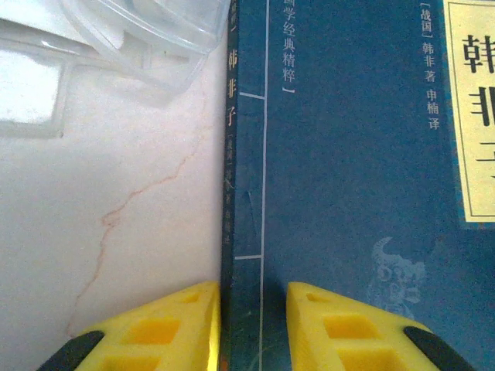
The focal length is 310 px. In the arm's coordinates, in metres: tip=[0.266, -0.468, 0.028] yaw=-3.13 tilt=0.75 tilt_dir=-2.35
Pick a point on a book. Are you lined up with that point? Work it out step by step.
Book: pixel (360, 158)
Going straight down, the gripper lands at: (253, 298)
Gap right in the image ≈ 0.042 m
Gap up in the image ≈ 0.045 m
Image right, in the arm's axes = (cos(yaw), sin(yaw)) = (cos(-3.13), sin(-3.13)) = (-1.000, -0.012)
Image up, in the arm's axes = (-sin(yaw), cos(yaw)) = (0.012, -1.000)
Move = gap right × image right + gap up × image up = 0.042 × (-1.000, -0.012) + 0.045 × (0.012, -1.000) = (-0.041, -0.046) m
Target = tip + move = (0.266, -0.468) + (-0.041, -0.046) = (0.225, -0.514) m
Length of the move = √((-0.041)² + (-0.046)²) = 0.062 m
Lined up (within 0.02 m)? 0.062 ≥ 0.02, so no
